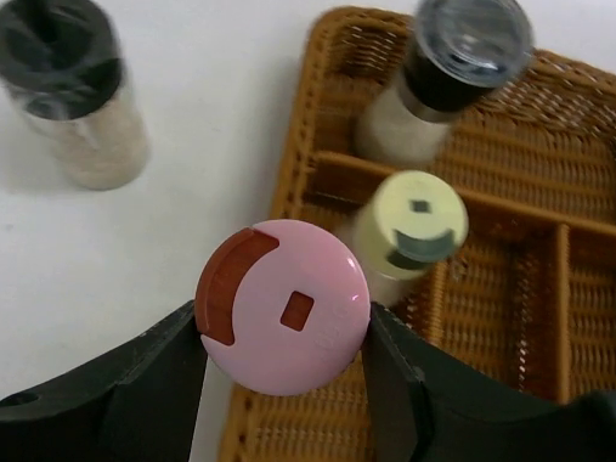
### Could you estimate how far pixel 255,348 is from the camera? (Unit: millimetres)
123 mm

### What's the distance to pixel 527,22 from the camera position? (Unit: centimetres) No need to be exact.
25 cm

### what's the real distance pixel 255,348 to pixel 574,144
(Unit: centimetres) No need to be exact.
38 cm

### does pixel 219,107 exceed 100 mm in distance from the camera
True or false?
true

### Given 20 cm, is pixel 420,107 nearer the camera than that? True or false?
false

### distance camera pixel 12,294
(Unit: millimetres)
292 mm

